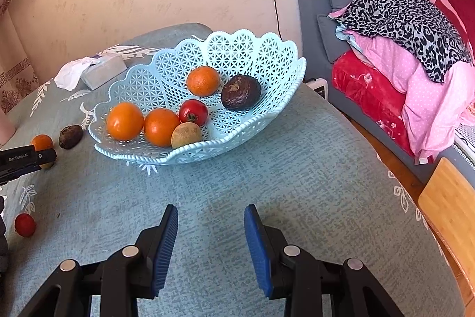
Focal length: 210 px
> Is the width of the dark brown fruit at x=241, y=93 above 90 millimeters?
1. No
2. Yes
1.
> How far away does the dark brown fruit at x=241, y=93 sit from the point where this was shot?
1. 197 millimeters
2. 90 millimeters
1.
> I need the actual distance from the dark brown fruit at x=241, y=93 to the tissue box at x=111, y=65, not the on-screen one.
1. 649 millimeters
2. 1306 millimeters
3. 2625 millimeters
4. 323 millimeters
4.
